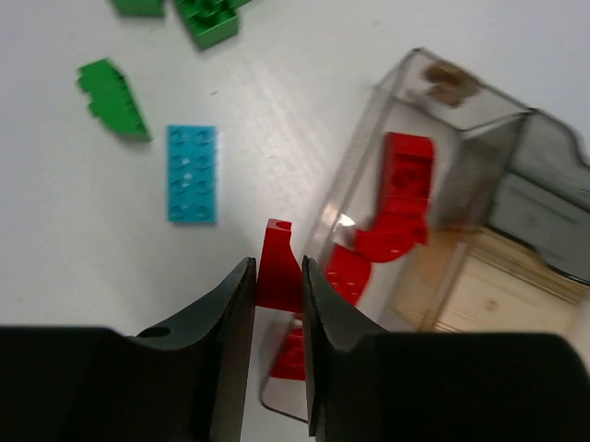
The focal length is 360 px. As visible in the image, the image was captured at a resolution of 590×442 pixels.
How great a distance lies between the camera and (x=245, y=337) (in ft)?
0.395

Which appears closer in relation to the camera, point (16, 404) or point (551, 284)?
point (16, 404)

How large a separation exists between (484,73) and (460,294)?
0.173 meters

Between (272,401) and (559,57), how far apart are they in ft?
1.145

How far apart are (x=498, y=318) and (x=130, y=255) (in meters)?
0.288

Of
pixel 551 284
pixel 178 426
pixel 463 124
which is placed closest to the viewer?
pixel 178 426

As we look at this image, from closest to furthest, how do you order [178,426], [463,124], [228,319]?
[178,426]
[228,319]
[463,124]

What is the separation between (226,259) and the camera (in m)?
0.261

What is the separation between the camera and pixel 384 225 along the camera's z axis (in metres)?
0.250

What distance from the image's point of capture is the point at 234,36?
0.252 m

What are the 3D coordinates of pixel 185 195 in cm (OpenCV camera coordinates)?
(-7.2, -2.0, 23.6)

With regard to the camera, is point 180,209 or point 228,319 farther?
point 180,209

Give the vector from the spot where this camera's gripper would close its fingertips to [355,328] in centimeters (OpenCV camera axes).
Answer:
(1.9, 0.6, -7.0)

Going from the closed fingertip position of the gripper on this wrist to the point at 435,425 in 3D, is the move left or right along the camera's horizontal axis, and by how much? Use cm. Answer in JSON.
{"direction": "right", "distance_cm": 1.8}

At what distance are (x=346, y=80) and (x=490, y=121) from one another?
103 mm

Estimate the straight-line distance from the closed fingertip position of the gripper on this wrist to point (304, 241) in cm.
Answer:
11.9

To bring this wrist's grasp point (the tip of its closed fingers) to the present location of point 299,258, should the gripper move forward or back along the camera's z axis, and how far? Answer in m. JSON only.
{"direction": "forward", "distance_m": 0.118}

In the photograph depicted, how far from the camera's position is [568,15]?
28.1 centimetres

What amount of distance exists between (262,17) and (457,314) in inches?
10.56

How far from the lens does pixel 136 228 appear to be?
9.94 inches

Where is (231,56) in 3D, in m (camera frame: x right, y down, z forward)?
(-0.045, -0.120, 0.253)

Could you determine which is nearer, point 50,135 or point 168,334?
point 168,334

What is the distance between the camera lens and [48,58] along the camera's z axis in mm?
239

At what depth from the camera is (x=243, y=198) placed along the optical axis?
0.854 ft

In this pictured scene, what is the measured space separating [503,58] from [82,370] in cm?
33.6

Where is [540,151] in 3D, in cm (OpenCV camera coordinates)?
(17.2, -5.3, 25.0)

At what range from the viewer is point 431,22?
26.8 cm
